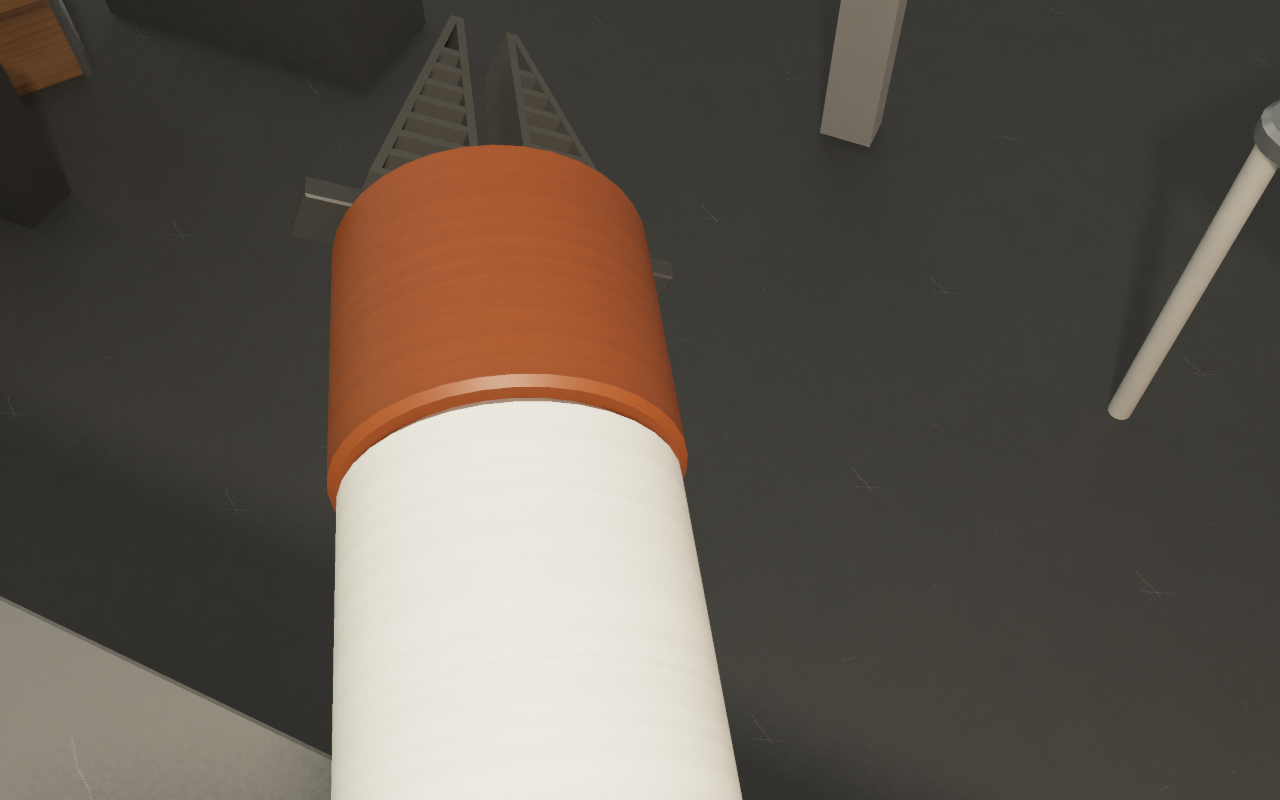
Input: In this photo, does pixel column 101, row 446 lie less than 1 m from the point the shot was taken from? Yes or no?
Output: No
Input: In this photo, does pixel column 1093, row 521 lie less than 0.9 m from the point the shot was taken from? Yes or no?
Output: No
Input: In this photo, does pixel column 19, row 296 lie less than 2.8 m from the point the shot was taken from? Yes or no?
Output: Yes
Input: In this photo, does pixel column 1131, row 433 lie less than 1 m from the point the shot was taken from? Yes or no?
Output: No
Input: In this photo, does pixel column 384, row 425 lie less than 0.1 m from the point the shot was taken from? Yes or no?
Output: No
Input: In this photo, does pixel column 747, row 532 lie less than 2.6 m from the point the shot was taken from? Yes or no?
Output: Yes
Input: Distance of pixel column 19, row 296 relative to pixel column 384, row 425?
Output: About 1.57 m
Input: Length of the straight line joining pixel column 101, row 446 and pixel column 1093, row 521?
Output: About 1.20 m
